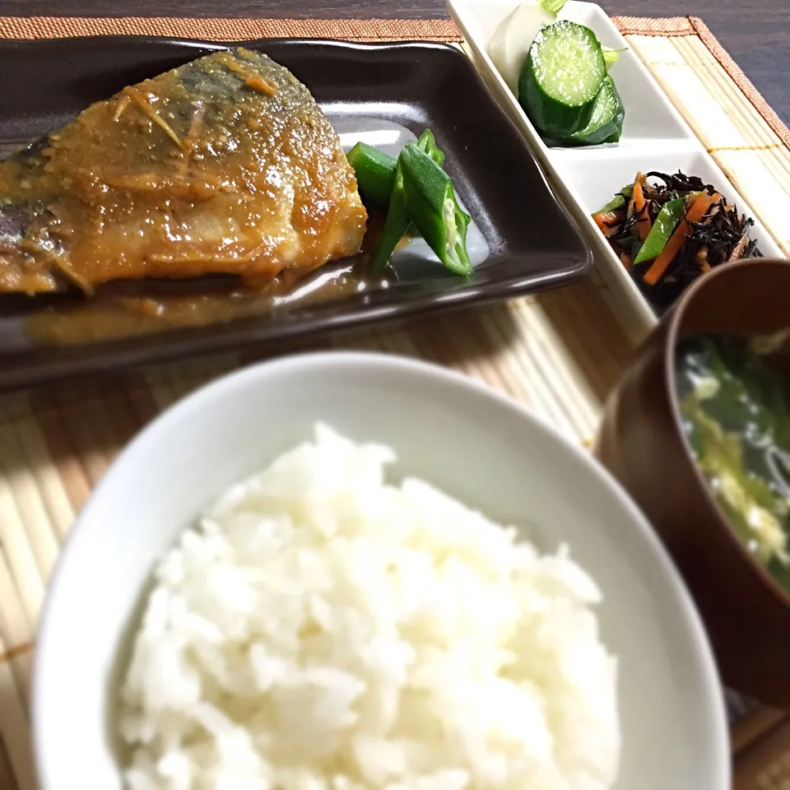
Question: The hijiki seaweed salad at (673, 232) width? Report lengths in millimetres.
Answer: roughly 50 millimeters

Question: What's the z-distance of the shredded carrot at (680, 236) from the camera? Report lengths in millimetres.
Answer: It's about 370 millimeters away.

